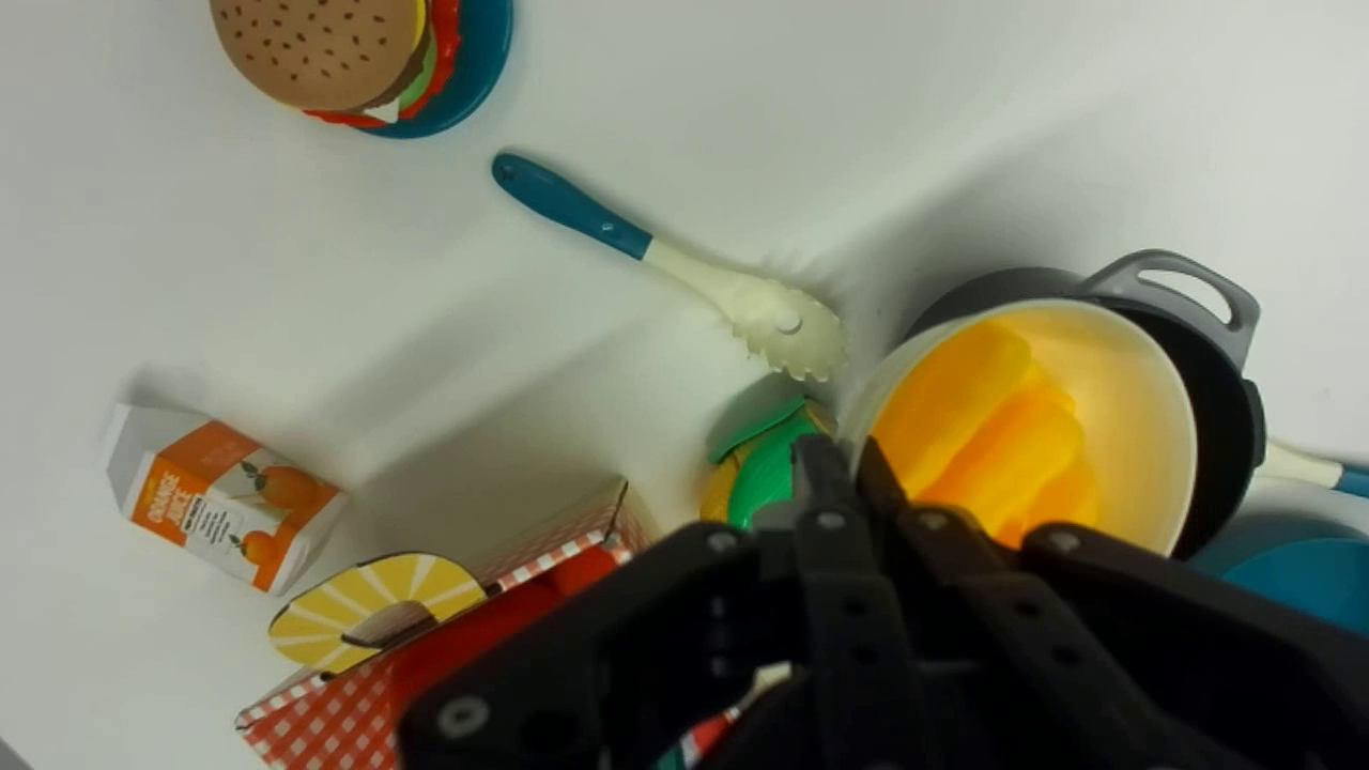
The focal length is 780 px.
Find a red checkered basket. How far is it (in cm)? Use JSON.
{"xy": [331, 715], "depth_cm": 35.6}
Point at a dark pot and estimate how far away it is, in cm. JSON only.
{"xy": [1230, 422], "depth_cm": 27.8}
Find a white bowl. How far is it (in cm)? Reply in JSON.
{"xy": [1151, 428], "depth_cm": 18.7}
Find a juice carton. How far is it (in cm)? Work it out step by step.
Position in the image: (230, 496)
Opposite edges: (112, 437), (320, 550)
Size in pixels = √((320 − 112)² + (550 − 437)²) = 237 px
Physical size ≈ 10.5 cm
Distance from the camera = focal length × physical size ÷ size in pixels = 780 × 10.5 ÷ 237 = 34.6 cm
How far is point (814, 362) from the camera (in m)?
0.340
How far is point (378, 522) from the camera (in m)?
0.394
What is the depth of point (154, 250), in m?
0.351
